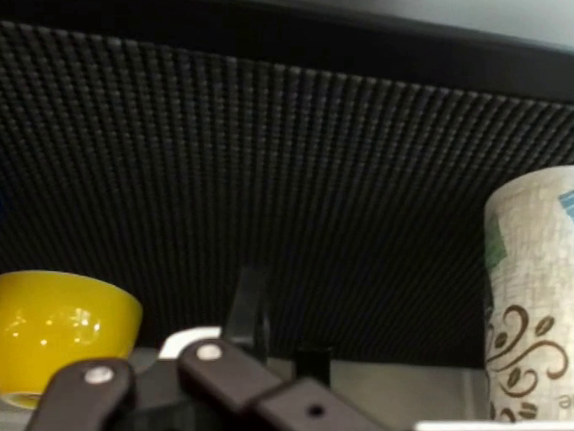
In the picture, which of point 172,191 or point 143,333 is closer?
point 172,191

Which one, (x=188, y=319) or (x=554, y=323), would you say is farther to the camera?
(x=188, y=319)

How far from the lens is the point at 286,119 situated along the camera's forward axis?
23.1 cm

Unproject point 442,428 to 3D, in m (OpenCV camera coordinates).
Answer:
(0.025, 0.034, 0.097)

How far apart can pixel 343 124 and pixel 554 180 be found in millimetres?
89

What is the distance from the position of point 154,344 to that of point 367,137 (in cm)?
27.3

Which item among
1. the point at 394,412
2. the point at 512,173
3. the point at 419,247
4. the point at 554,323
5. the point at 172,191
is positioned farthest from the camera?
the point at 394,412

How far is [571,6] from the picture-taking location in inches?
8.22

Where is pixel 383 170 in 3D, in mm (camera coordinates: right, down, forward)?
(40, -19, 257)

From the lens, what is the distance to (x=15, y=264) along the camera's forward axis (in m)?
0.347

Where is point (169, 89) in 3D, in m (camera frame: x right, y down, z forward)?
(-0.041, -0.044, 0.220)

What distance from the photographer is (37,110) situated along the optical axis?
0.763 ft

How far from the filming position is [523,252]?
23.5 centimetres

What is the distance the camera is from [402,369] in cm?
47.5

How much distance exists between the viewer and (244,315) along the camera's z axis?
131 mm

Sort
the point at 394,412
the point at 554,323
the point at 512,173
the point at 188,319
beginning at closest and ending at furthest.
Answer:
the point at 554,323
the point at 512,173
the point at 188,319
the point at 394,412

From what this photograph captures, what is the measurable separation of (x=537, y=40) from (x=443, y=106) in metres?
0.039

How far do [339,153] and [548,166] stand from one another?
8.6 centimetres

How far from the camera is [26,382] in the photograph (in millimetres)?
347

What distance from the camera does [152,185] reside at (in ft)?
0.898

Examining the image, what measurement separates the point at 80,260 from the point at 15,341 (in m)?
0.059

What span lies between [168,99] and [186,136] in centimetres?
2.2

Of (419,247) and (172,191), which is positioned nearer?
(172,191)
